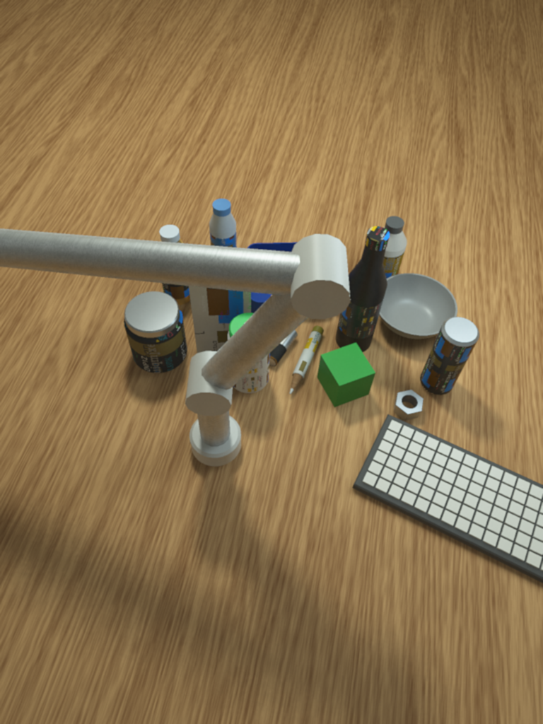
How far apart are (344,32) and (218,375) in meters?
1.33

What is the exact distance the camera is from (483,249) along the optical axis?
43.18 inches

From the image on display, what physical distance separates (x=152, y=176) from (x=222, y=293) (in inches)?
20.09

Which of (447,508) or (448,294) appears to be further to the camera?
(448,294)

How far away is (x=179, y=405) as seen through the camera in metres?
0.88

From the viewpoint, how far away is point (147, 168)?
3.967ft

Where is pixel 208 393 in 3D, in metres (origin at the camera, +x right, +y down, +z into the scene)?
(-0.074, 0.037, 0.671)

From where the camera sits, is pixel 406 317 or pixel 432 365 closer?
pixel 432 365

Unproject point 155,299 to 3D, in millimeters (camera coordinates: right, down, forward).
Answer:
(-173, -93, 860)

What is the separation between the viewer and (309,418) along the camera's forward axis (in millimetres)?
870

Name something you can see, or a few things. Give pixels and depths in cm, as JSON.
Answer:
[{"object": "can", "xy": [449, 355], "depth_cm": 81.7}, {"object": "cube", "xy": [345, 374], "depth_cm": 84.6}]

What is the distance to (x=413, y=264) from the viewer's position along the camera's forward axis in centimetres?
106.8

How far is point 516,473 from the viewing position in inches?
31.99

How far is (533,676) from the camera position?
676 mm

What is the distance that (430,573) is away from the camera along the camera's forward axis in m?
0.74

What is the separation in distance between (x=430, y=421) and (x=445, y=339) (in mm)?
140

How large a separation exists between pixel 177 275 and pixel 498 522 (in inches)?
20.98

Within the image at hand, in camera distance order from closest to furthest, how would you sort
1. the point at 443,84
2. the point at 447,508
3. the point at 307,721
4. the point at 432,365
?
the point at 307,721
the point at 447,508
the point at 432,365
the point at 443,84
